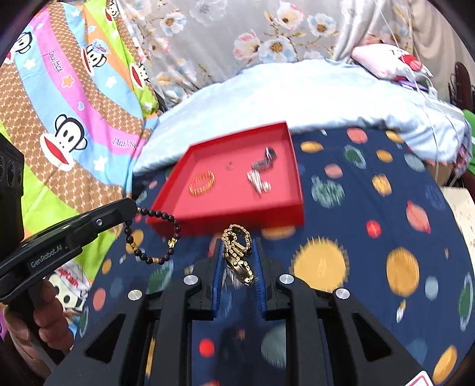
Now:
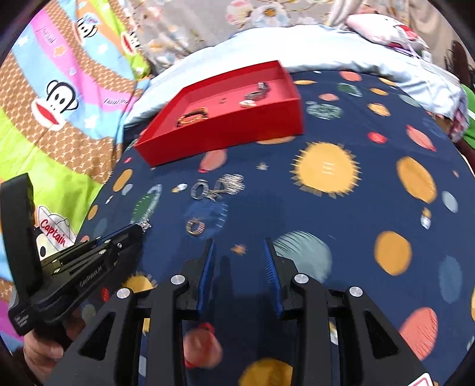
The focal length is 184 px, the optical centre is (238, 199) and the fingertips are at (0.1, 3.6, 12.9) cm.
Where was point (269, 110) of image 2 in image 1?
[274, 211]
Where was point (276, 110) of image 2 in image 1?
[280, 210]
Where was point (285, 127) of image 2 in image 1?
[288, 219]
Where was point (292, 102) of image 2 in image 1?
[295, 206]
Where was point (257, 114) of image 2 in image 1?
[263, 213]
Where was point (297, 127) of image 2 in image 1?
[299, 220]
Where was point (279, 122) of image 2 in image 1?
[283, 218]
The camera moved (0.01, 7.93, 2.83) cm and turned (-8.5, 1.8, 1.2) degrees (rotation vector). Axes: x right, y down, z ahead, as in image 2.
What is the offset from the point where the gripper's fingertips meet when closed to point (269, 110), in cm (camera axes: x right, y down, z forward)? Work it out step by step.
Same point in image 1: (274, 211)
Lens distortion: too large to triangulate
Depth by eye ≈ 18.6 cm
Right of the camera ≈ 3.4 cm
Down from the camera ≈ -9.9 cm
Offset = (right, down, depth) − fingertips = (3.4, -9.9, 18.6) − (0.1, 3.6, 12.9) = (3.3, -13.5, 5.7) cm
Would the fingertips close on that exact spot? no
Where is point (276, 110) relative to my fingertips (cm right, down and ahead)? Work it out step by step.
Same point in image 1: (280, 210)
Lens distortion: too large to triangulate
Depth by eye ≈ 18.6 cm
Right of the camera ≈ 4.2 cm
Down from the camera ≈ -10.0 cm
Offset = (right, down, depth) − fingertips = (4.2, -10.0, 18.6) − (0.1, 3.6, 12.9) = (4.1, -13.6, 5.7) cm
Would the fingertips close on that exact spot? no
